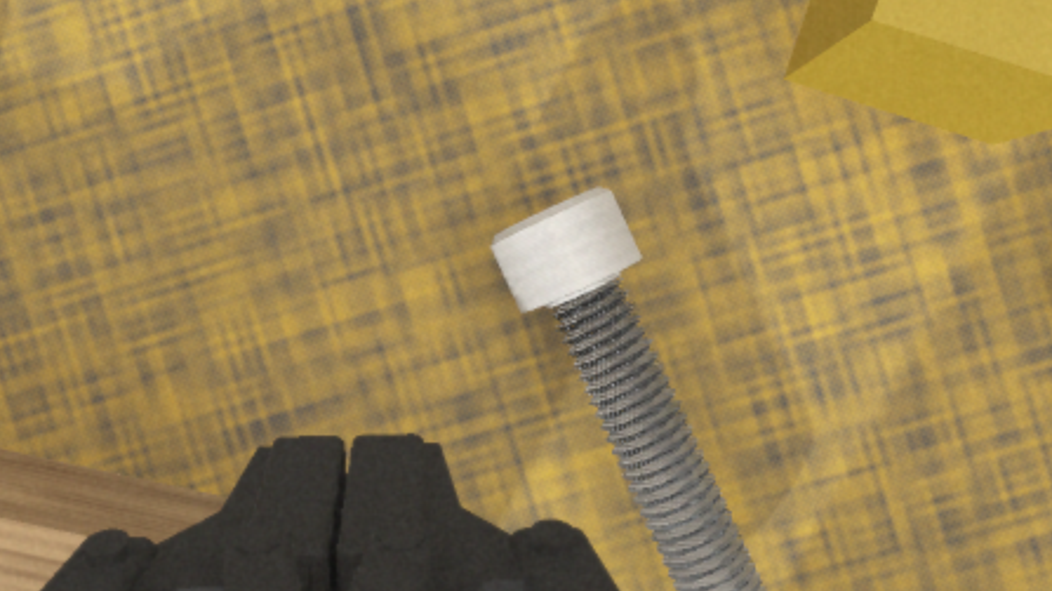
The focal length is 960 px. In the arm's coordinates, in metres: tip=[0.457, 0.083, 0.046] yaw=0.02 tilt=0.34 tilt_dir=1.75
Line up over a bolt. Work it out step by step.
Bolt: at (634, 399)
Where the gripper would land: (399, 407)
Offset right in the picture: about 0.045 m
Offset up in the picture: about 0.003 m
Picture right, in the arm's axes = (cos(yaw), sin(yaw)) = (cos(0.02), sin(0.02)) = (1.000, 0.020)
Picture up, in the arm's axes = (-sin(yaw), cos(yaw)) = (-0.020, 1.000)
Move = offset right * picture right + offset up * picture up = 0.045 * (1.000, 0.020) + 0.003 * (-0.020, 1.000) = (0.045, 0.004) m
New position = tip + move = (0.457, 0.083) + (0.045, 0.004) = (0.502, 0.087) m
Distance to move = sqrt(0.045^2 + 0.004^2) = 0.045 m
Lined up already (within 0.02 m)? 0.045 >= 0.02, so no
